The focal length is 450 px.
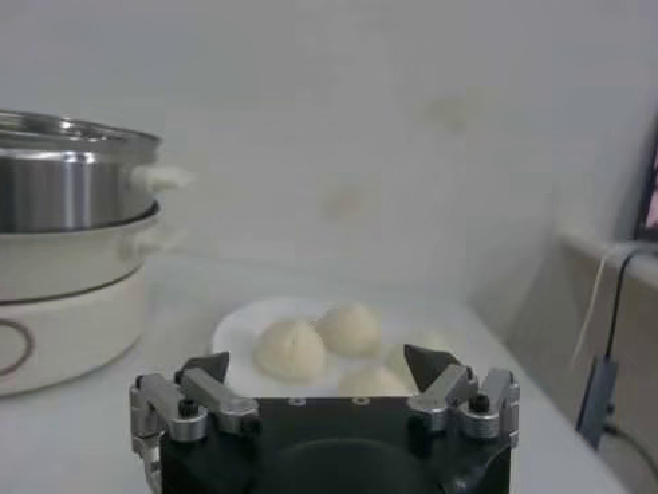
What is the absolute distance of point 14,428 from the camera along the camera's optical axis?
1.079 ft

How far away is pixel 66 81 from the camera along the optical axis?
73.0cm

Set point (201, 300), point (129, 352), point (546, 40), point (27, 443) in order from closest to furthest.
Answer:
point (27, 443) < point (129, 352) < point (201, 300) < point (546, 40)

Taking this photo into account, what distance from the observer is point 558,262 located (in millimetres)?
817

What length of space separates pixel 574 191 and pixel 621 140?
0.107m

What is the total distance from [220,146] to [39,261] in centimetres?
47.0

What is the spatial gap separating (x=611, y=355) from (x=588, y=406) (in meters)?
0.077

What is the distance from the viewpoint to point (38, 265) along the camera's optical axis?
33.7 cm

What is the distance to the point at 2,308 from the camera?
13.06 inches

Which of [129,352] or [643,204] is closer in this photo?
[129,352]

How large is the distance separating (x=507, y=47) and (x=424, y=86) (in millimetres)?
141

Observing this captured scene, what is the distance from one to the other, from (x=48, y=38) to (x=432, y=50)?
635 mm

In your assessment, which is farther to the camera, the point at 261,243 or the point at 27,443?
the point at 261,243

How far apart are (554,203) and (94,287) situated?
738 millimetres

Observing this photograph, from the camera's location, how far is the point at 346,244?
81.5cm

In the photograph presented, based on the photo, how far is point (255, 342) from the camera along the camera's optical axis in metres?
0.510

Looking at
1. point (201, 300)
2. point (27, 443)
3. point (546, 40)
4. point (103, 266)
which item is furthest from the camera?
point (546, 40)

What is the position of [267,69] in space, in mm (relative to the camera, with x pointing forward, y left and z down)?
(735, 104, -295)

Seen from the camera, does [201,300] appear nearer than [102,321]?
No

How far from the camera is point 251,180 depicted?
2.565ft

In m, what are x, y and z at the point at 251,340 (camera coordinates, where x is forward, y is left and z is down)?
(0.511, 0.091, 0.108)

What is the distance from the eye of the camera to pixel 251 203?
0.792 meters

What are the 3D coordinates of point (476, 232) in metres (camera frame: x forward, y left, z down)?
(0.810, -0.261, -0.025)
